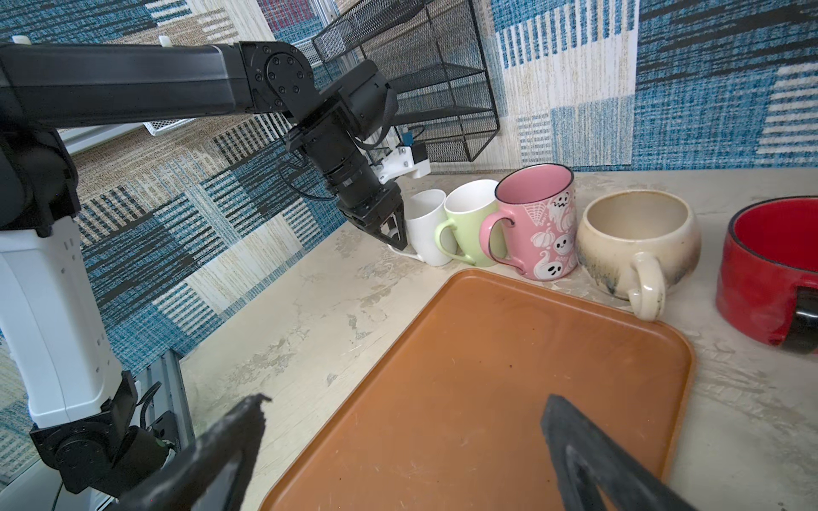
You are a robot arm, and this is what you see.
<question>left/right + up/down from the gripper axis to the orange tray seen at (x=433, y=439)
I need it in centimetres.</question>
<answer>right by 3.1, down by 19.4</answer>
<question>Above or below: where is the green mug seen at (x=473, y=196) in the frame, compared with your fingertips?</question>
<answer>above</answer>
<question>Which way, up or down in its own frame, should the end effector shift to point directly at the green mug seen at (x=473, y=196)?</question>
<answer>down</answer>
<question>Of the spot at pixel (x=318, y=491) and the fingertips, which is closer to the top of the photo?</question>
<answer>the fingertips</answer>
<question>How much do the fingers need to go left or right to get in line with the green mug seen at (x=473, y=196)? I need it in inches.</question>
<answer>right by 4.3</answer>
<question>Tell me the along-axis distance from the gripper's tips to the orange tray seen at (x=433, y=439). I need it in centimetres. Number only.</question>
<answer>11.3</answer>
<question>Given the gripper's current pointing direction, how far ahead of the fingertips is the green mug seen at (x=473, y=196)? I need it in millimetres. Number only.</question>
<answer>365</answer>
